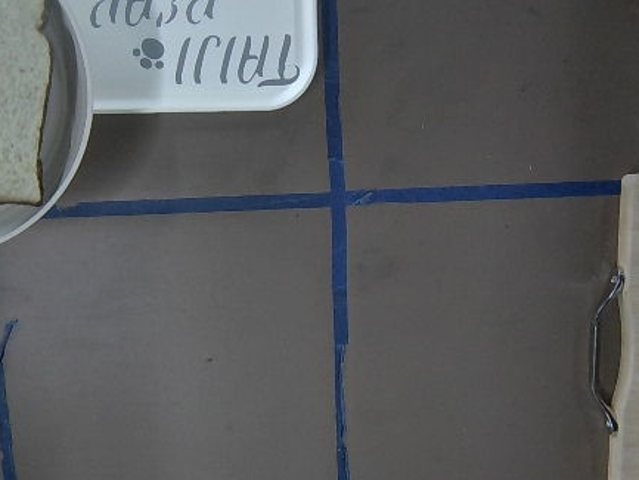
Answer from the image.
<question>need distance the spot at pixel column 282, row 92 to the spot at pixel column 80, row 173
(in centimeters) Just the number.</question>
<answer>14.5</answer>
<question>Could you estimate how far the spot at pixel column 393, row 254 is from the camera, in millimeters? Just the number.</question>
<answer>466</answer>
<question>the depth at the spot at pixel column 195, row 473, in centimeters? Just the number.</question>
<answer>48.8</answer>
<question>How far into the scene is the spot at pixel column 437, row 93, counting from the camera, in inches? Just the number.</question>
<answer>17.8</answer>
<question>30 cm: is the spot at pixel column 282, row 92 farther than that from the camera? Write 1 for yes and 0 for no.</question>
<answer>1</answer>
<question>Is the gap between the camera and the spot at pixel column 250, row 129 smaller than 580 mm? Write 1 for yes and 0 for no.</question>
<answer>1</answer>
